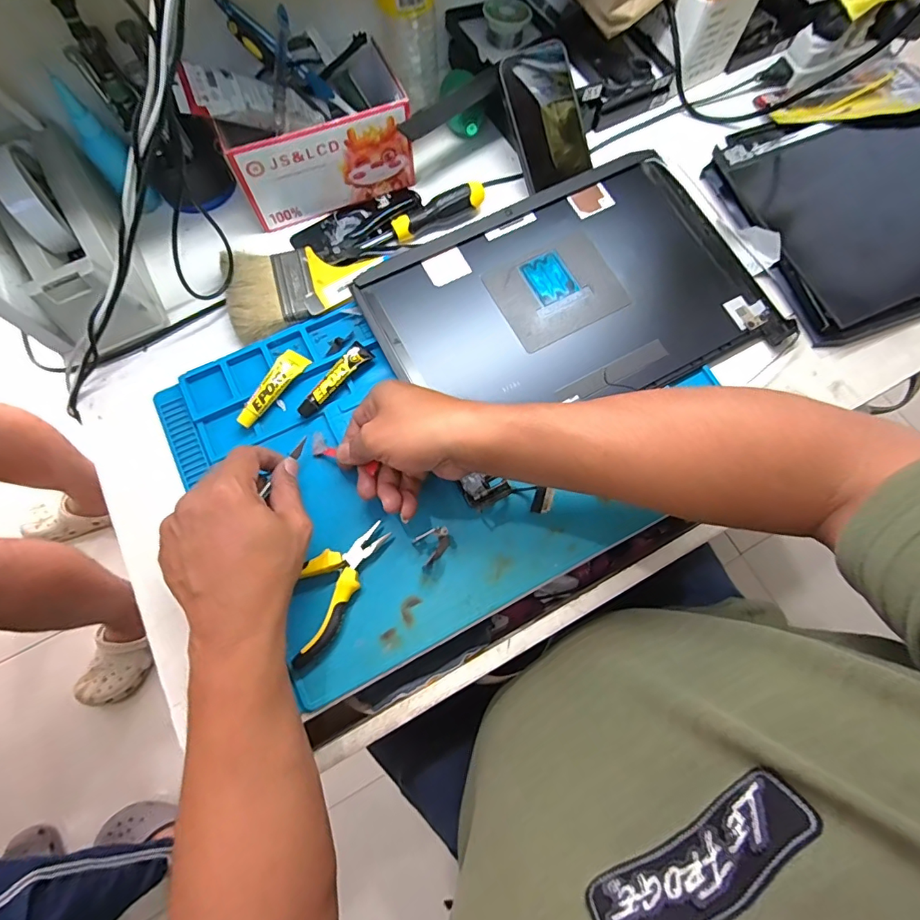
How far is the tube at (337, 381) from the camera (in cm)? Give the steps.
Opposite edges: (299, 415), (366, 348)
True size ≈ 8.7 cm
Size in the image = √((366 - 299)² + (415 - 348)²) = 95 px
Focal length ≈ 470 px
Depth = focal length · true size / size in the image = 470 · 8.7 / 95 = 43.0 cm
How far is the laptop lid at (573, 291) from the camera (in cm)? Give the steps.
Opposite edges: (399, 378), (725, 238)
True size ≈ 34.5 cm
Size in the image = √((725 - 399)² + (378 - 238)²) = 355 px
Depth = focal length · true size / size in the image = 470 · 34.5 / 355 = 45.7 cm
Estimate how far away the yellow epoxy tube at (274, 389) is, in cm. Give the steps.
Opposite edges: (301, 354), (237, 422)
True size ≈ 8.4 cm
Size in the image = √((301 - 237)² + (422 - 354)²) = 93 px
Depth = focal length · true size / size in the image = 470 · 8.4 / 93 = 42.5 cm
